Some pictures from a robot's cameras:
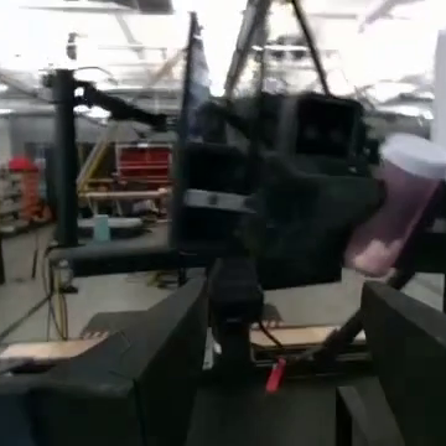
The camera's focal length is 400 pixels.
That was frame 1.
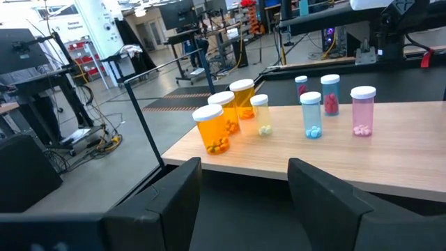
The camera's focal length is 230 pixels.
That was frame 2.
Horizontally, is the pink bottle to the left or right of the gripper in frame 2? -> Right.
